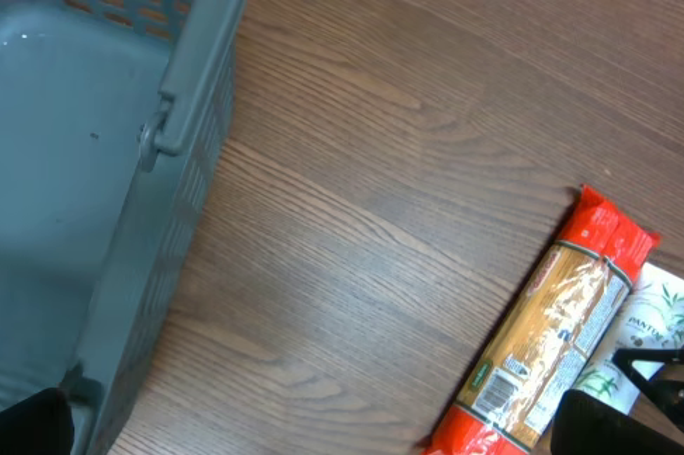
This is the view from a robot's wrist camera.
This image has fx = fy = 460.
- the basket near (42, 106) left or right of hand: left
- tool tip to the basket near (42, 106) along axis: 360 mm
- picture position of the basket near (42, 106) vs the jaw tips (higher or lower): higher
